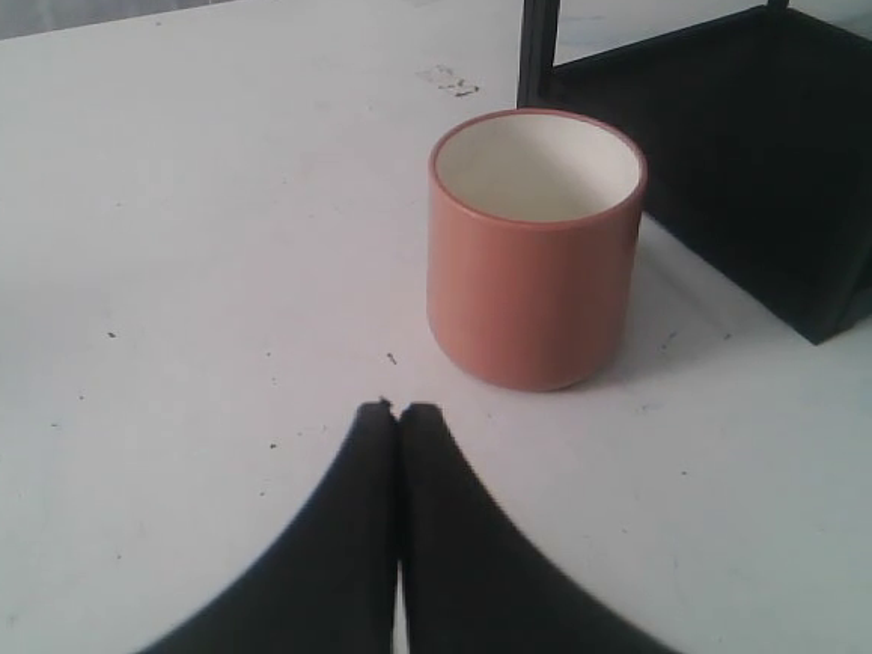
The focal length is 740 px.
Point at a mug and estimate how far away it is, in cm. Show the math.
Location: (535, 187)
Edge pixels: (534, 389), (538, 111)
Apparent span = sqrt((538 - 534)**2 + (389 - 111)**2) = 278 px
Actual span ~ 11.4 cm
Distance from the camera = focal length * actual span / apparent span = 740 * 11.4 / 278 = 30.3 cm
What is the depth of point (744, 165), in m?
0.409
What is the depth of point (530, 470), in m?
0.273
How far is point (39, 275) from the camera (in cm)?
37.8
